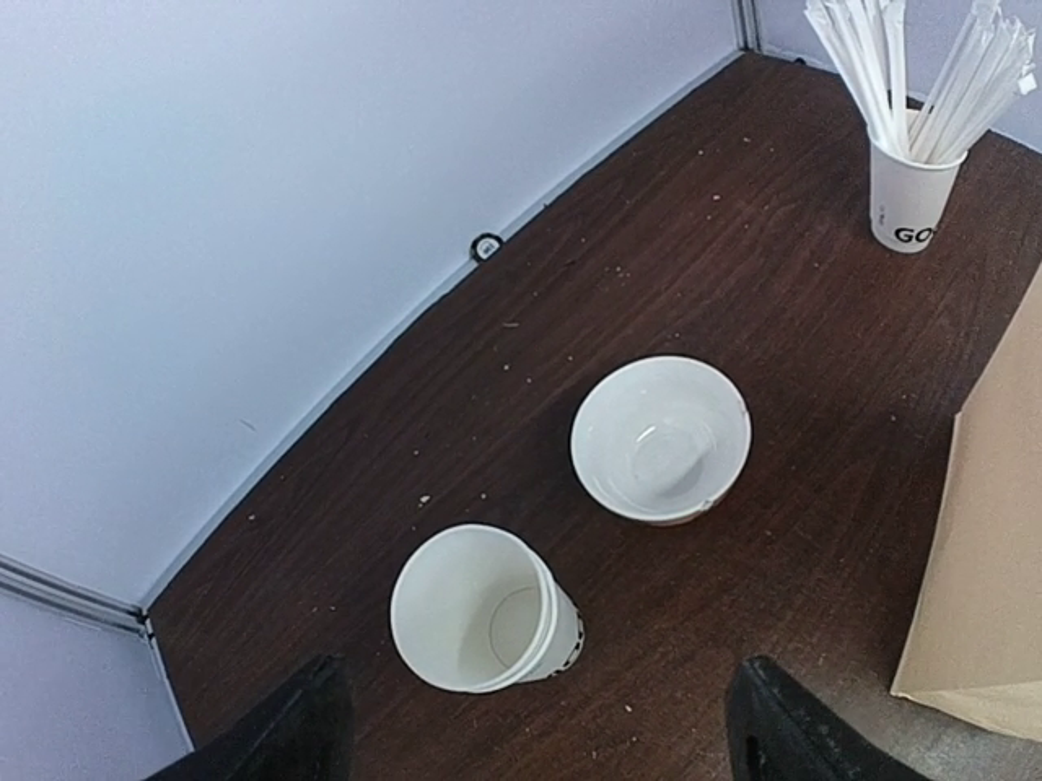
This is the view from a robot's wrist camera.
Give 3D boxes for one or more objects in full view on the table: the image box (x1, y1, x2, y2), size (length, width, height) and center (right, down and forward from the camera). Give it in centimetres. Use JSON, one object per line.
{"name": "white paper cup", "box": [391, 524, 584, 693], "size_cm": [8.8, 8.8, 12.6], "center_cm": [-0.8, 14.1, 31.0]}
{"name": "white bowl", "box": [571, 356, 752, 526], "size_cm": [11.4, 11.0, 6.0], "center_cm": [10.0, 4.2, 37.0]}

